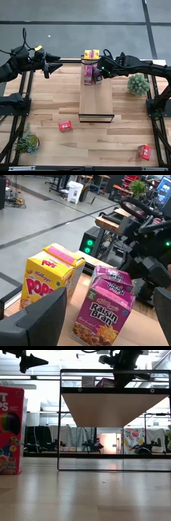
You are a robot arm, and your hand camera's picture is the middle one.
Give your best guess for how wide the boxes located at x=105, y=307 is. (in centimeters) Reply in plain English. The boxes located at x=105, y=307 measures 7.2 cm across.
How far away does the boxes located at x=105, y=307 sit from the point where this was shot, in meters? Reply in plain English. The depth of the boxes located at x=105, y=307 is 0.264 m.
